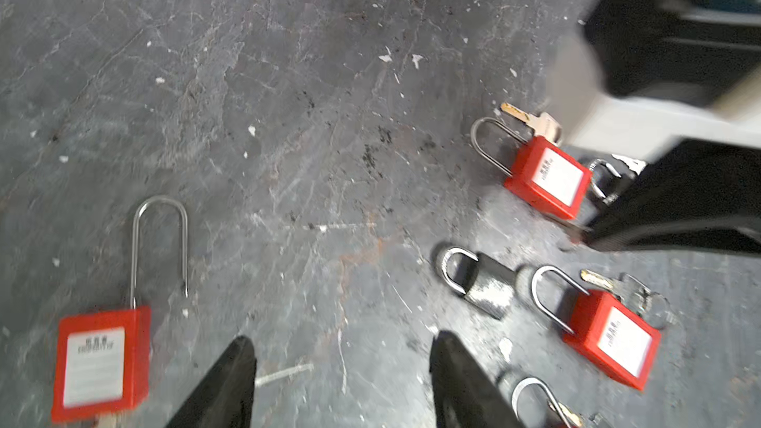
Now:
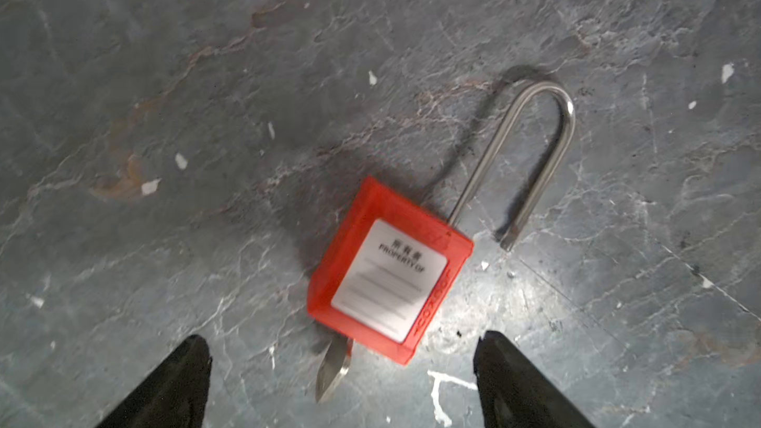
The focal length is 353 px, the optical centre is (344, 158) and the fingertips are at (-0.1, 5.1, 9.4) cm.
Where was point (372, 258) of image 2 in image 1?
[78, 361]
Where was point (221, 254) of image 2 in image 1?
out of view
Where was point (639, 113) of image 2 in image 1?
[220, 176]
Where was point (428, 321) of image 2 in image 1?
[143, 372]
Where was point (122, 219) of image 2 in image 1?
out of view
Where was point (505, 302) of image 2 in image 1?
[212, 323]
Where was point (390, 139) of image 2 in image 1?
[85, 285]
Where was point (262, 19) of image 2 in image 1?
out of view
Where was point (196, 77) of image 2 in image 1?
out of view
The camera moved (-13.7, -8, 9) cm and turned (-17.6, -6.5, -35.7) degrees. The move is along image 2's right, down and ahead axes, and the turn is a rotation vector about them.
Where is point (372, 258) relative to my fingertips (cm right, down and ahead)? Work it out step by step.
Match in image 1: (78, 361)
Lens distortion: small
Corrected for the turn = (78, 361) rotated by (17.6, 6.5, 35.7) degrees = (117, 80)
Parallax in x = 117 - 372 = -255 px
Pixels from centre = 117 - 344 = -227 px
Depth = (focal length · move right - pixels from centre · move ahead) / parallax = (353 · (-13.7) - (-227) · 9) / (-255) = (-4836.1 - (-2043)) / (-255) = -2793.1 / (-255) = 11.0 cm
Right of the camera ≈ 0.9 cm
Down from the camera ≈ 2.9 cm
From the fingertips = (right, down, depth) - fingertips = (0.9, 2.9, 11.0) - (-0.1, 5.1, 9.4) = (1.0, -2.2, 1.6) cm
Between the fingers? no
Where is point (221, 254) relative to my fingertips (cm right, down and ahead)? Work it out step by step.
Match in image 1: out of view, so can't triangulate
Estimated depth ≈ 13.0 cm
Right of the camera ≈ -4.5 cm
Down from the camera ≈ 3.3 cm
From the fingertips = (right, down, depth) - fingertips = (-4.5, 3.3, 13.0) - (-0.1, 5.1, 9.4) = (-4.4, -1.8, 3.6) cm
Between the fingers? no
